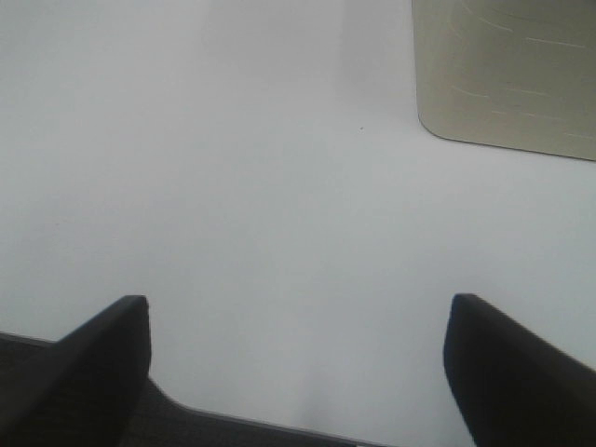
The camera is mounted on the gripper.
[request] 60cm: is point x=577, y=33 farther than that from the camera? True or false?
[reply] false
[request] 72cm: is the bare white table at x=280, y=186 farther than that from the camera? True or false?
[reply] false
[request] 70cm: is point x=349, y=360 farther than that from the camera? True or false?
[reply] false
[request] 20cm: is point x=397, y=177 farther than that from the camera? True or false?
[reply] true
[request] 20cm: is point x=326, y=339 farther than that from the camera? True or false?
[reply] true
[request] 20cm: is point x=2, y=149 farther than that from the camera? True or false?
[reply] true
